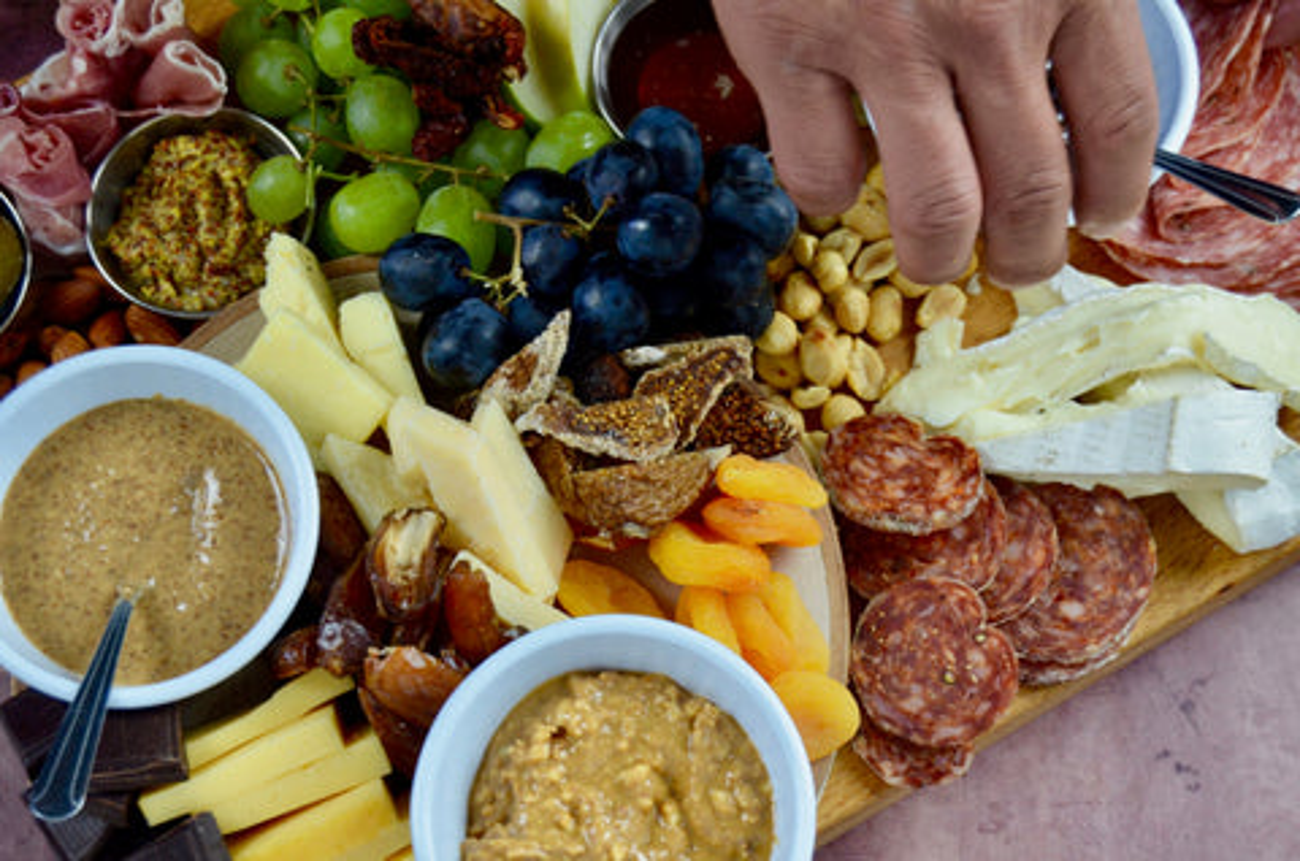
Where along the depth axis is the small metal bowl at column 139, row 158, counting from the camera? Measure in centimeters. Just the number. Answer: 47.1
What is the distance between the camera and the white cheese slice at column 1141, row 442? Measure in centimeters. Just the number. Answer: 45.8
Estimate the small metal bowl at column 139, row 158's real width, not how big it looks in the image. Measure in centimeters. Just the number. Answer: 5.8
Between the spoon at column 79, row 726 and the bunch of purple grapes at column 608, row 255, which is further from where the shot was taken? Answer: bunch of purple grapes
